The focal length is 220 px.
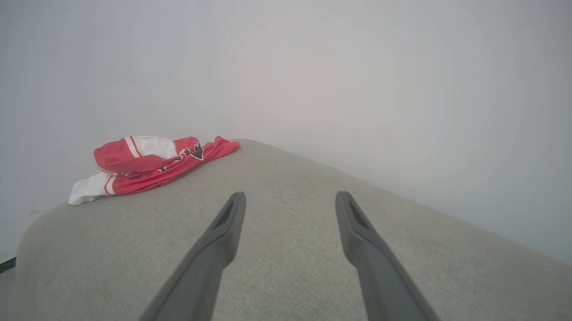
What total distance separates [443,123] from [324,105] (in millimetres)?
270

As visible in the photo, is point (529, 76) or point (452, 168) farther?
point (452, 168)

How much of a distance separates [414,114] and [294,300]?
16.63 inches

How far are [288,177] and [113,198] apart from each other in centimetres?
32.7

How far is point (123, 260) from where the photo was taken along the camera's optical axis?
0.283 meters

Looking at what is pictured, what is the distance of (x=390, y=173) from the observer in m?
0.533

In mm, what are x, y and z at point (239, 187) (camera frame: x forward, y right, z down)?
(404, -83, 51)

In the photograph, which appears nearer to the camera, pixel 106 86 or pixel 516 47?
pixel 516 47

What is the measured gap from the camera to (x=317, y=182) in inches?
16.56

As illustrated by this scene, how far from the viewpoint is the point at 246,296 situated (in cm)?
23.6

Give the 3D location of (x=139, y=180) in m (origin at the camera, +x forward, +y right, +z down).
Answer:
(0.405, -0.270, 0.039)

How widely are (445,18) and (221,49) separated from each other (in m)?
0.641

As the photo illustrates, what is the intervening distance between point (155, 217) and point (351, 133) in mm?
460

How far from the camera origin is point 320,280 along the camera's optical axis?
24.8cm

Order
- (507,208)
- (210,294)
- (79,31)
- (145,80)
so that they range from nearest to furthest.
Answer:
1. (210,294)
2. (507,208)
3. (79,31)
4. (145,80)

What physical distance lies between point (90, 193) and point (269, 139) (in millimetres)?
494

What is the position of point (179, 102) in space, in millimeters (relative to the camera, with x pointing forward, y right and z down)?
(929, -445, -242)

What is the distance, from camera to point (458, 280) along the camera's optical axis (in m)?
0.245

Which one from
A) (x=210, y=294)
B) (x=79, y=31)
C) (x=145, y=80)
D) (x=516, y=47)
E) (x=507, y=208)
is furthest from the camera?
(x=145, y=80)

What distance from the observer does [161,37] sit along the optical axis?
0.799m

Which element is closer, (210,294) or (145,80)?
(210,294)

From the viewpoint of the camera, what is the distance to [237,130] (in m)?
0.857

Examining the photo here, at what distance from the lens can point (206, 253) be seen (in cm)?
7.4
